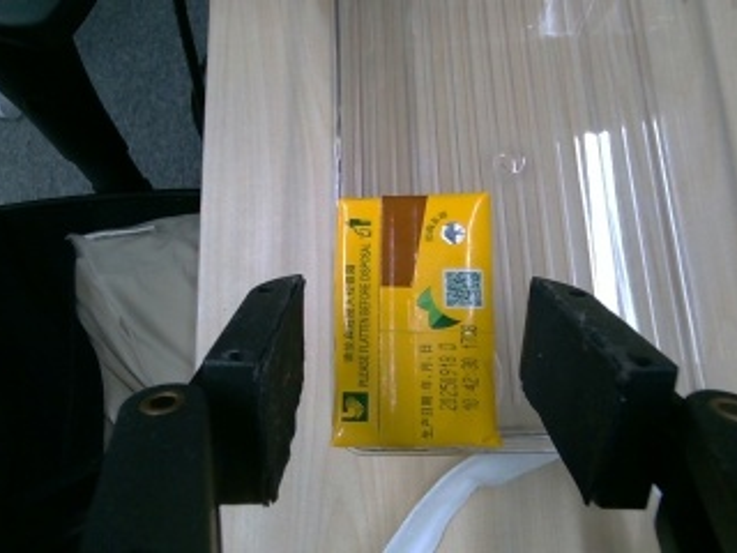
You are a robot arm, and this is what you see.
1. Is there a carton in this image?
yes
